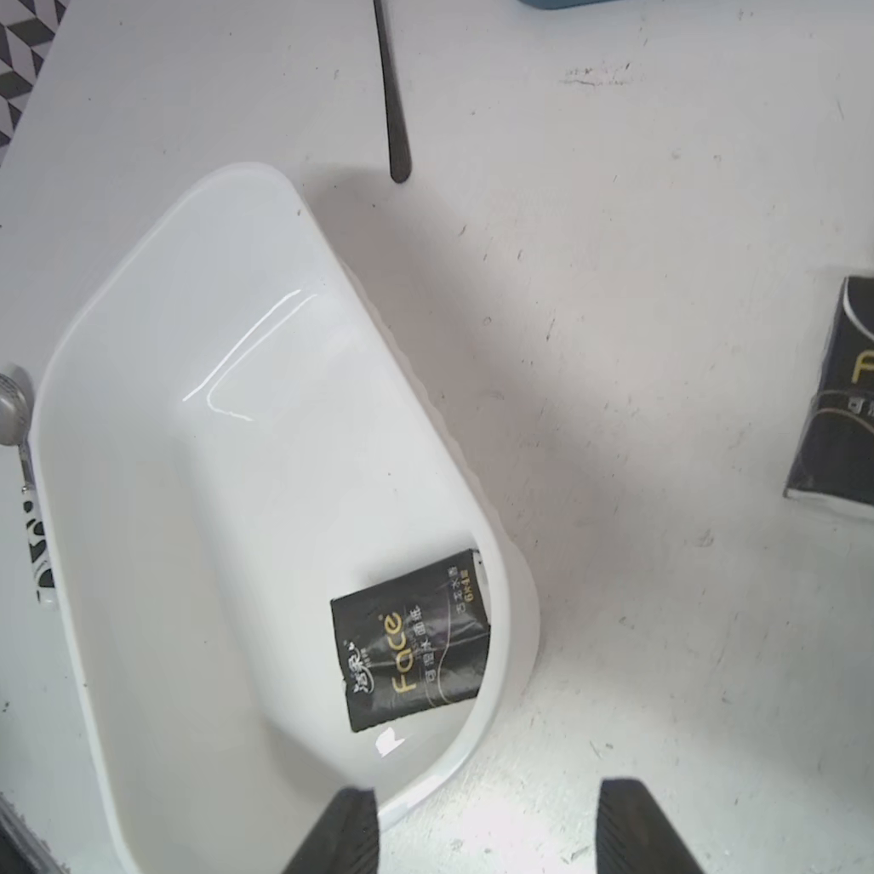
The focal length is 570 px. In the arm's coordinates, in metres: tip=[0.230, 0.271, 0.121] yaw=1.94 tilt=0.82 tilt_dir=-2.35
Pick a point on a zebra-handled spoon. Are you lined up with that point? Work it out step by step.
Zebra-handled spoon: pixel (1, 408)
Going straight down, the gripper lands at: (576, 723)
Error right in the image ≈ -0.350 m
Error up in the image ≈ 0.154 m
Image right, in the arm's axes = (cos(yaw), sin(yaw)) = (cos(1.94), sin(1.94)) = (-0.361, 0.933)
Image up, in the arm's axes = (-sin(yaw), cos(yaw)) = (-0.933, -0.361)
Move = error right * image right + error up * image up = -0.350 * (-0.361, 0.933) + 0.154 * (-0.933, -0.361) = (-0.017, -0.382) m
Target = tip + move = (0.230, 0.271) + (-0.017, -0.382) = (0.213, -0.111) m
Length of the move = sqrt((-0.017)^2 + (-0.382)^2) = 0.382 m
Lined up (within 0.02 m)? 0.382 >= 0.02, so no
